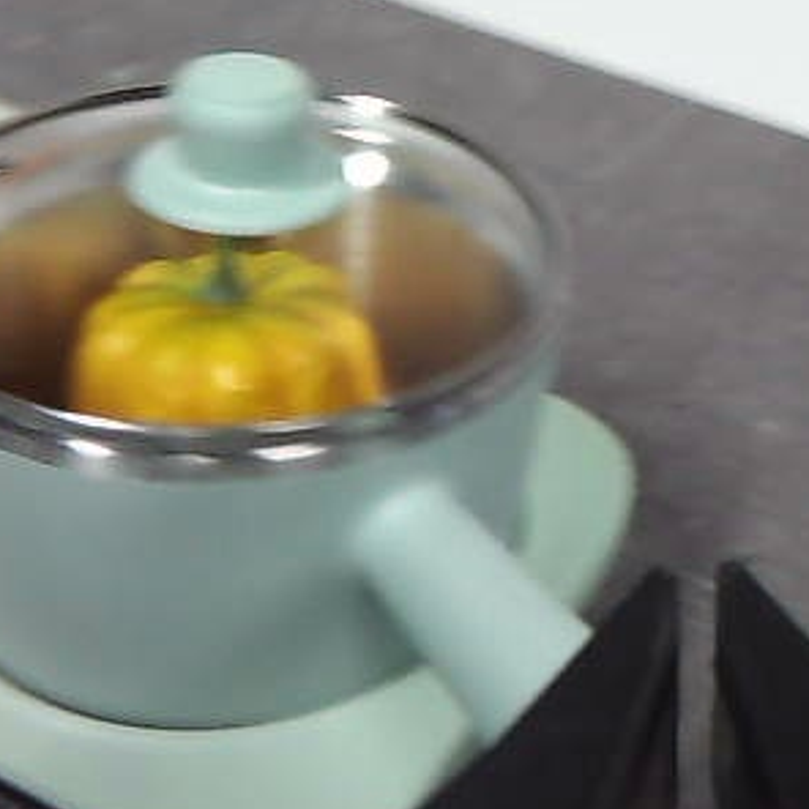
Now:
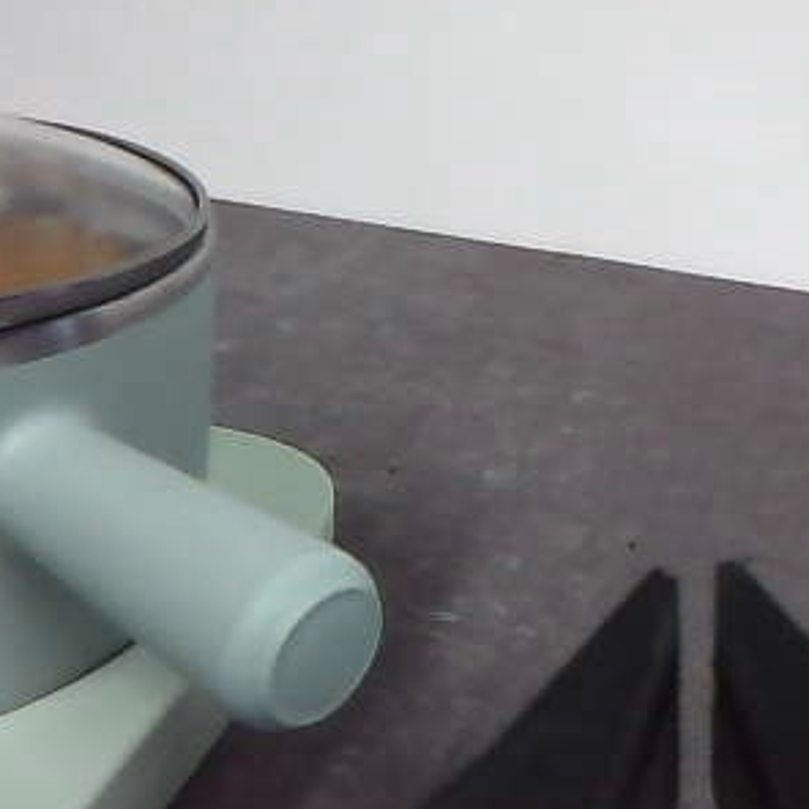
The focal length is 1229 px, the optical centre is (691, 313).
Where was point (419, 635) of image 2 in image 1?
[684, 602]
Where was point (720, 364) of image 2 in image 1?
out of view
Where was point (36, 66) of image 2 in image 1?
out of view
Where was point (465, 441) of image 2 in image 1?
[747, 381]
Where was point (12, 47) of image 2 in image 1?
out of view
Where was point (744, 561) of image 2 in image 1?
out of view
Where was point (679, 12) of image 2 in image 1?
out of view
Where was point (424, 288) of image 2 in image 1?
[724, 185]
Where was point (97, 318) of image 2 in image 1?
[464, 407]
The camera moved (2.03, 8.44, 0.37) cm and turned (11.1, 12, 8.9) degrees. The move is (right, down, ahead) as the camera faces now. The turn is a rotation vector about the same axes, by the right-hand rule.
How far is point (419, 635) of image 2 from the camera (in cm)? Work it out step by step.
Same point in image 1: (684, 602)
Lens distortion: small
Corrected for the turn = (684, 602) rotated by (-11.1, -12, -8.9) degrees = (482, 896)
Shift in y = 896 − 635 = 261 px
Pixels from centre = 896 − 313 = 583 px
Depth = (focal length × move down − pixels from centre × move ahead) / shift = (1229 × 8.44 − 583 × 0.37) / 261 = (10372.76 − 215.71) / 261 = 10157.05 / 261 = 38.9 cm
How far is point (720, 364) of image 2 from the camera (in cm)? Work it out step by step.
Same point in image 1: out of view, so can't triangulate
Depth by eye ≈ 62.9 cm
